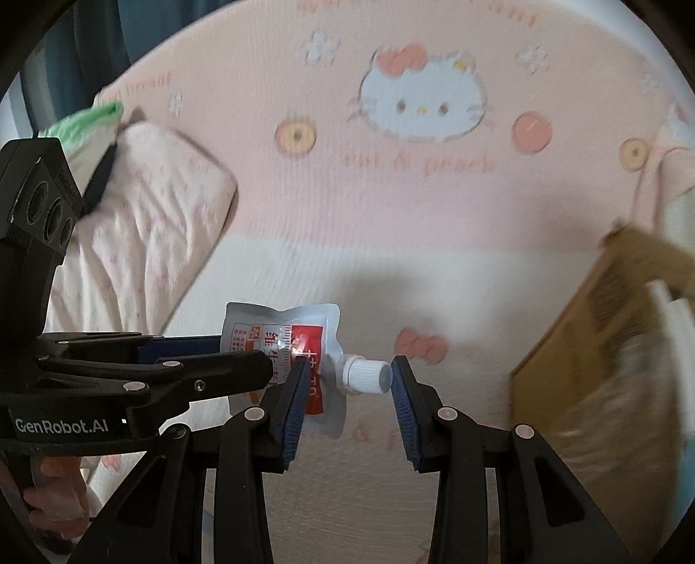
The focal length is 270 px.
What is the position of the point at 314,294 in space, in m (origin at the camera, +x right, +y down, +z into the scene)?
(-0.042, 0.003, 0.326)

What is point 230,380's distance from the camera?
11.5 centimetres

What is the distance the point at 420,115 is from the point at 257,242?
0.987 feet

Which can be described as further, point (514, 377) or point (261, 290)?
point (261, 290)

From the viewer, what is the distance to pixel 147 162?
32.3 cm

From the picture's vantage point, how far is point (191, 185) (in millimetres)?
376

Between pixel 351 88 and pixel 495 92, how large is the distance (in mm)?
196

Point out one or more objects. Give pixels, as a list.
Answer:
- cardboard box (578, 347)

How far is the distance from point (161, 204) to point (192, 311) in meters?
0.192

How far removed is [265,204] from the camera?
16.79 inches

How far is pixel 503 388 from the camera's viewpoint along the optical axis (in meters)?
0.216

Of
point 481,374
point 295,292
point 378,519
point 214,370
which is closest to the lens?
point 214,370

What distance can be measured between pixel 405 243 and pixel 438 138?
0.151m

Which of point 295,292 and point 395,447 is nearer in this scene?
point 395,447

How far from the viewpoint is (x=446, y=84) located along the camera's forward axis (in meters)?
0.245

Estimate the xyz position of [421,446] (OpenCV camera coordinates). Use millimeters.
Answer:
(22, 45, 67)

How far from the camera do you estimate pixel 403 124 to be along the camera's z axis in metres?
0.276

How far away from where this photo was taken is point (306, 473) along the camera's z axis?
203 mm
